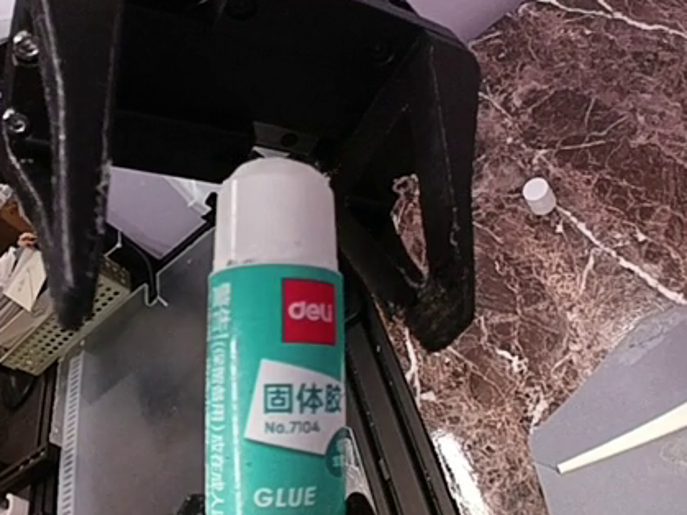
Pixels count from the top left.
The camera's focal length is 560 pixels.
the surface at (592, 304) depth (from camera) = 0.391 meters.
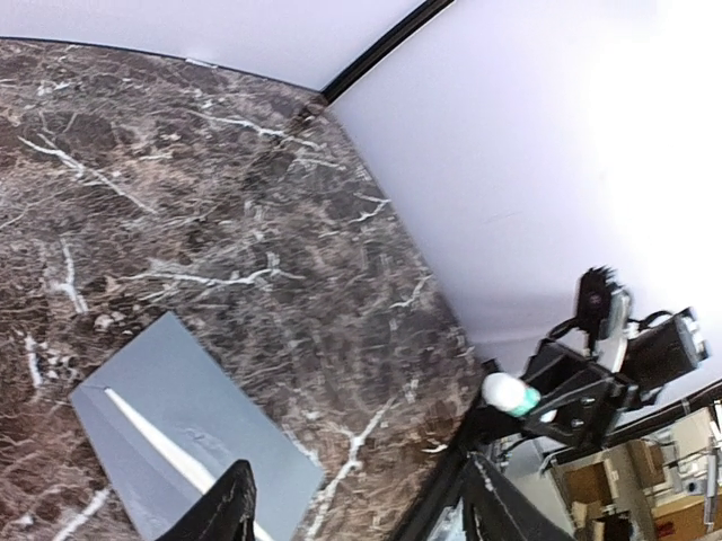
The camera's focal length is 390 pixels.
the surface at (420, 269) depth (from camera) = 0.737 meters.
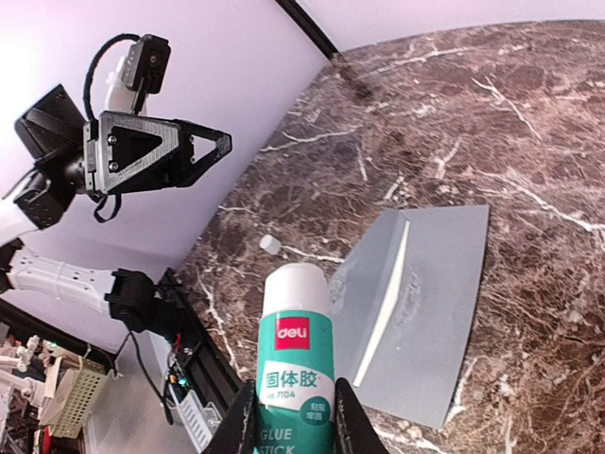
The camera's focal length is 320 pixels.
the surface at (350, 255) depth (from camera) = 0.385 meters.
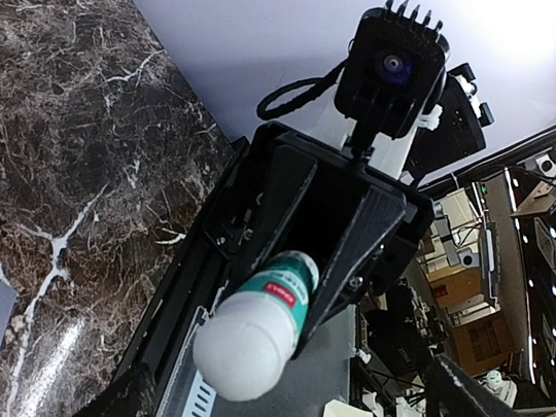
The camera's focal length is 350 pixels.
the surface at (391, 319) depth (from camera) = 3.164 meters.
